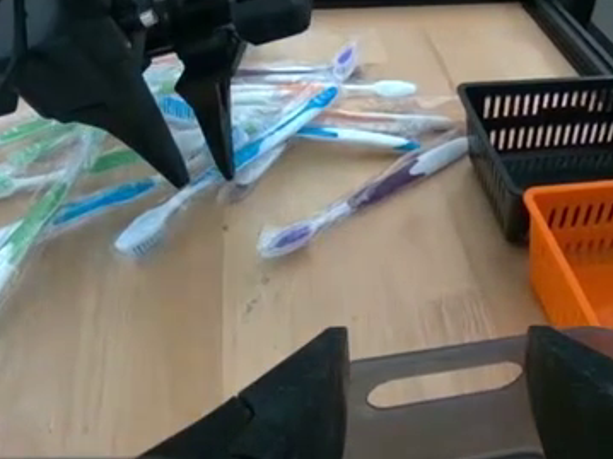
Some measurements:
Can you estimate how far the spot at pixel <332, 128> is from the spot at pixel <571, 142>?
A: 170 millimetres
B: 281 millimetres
A
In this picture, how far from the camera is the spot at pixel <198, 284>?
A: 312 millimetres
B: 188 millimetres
A
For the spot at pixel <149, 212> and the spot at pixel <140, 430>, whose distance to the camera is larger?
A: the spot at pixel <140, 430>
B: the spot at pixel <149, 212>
B
